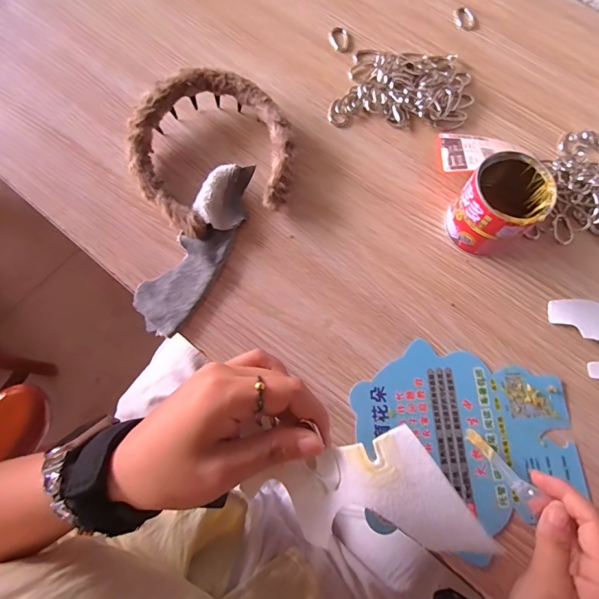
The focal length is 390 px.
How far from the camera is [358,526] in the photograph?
457 mm

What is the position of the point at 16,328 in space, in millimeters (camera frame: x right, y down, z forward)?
(-868, 89, 1206)

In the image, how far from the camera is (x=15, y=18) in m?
0.45

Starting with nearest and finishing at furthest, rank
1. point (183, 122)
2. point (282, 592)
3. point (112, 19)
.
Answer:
1. point (282, 592)
2. point (183, 122)
3. point (112, 19)

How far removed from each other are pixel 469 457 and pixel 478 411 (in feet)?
0.12

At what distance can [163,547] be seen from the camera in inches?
13.09

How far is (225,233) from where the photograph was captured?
0.35 m

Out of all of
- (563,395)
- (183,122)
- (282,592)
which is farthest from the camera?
(183,122)

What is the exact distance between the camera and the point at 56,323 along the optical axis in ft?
4.17

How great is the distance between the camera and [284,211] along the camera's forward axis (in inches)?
14.38

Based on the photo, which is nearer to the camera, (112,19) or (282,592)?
(282,592)

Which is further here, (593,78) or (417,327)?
(593,78)

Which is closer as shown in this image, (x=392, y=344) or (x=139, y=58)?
(x=392, y=344)

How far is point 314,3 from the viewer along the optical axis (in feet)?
1.47

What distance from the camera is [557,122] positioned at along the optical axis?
40.5 cm

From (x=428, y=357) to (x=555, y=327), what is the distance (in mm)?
119

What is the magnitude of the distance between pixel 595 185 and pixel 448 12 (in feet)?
0.87

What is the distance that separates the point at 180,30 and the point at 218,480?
0.47 metres

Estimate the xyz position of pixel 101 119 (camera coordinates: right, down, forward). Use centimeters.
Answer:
(-20.6, -18.8, 40.1)

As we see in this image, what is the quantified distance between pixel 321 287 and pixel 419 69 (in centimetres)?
27.1

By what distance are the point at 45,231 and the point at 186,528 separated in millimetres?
1233

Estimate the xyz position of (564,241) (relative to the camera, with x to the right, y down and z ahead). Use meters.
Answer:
(0.252, -0.056, 0.362)

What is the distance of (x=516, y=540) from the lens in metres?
0.29
